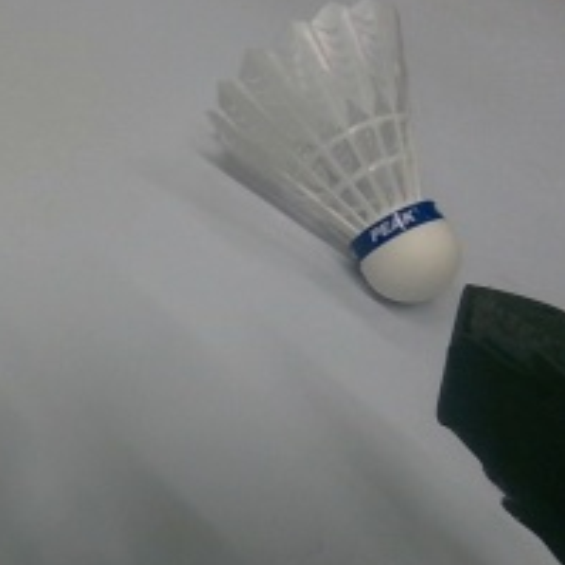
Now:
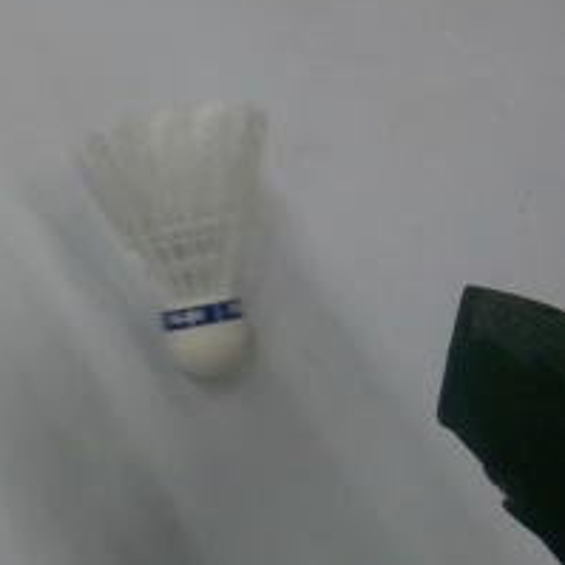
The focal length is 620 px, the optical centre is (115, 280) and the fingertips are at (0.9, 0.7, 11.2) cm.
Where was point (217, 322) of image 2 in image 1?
[427, 222]
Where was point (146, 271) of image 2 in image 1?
[319, 204]
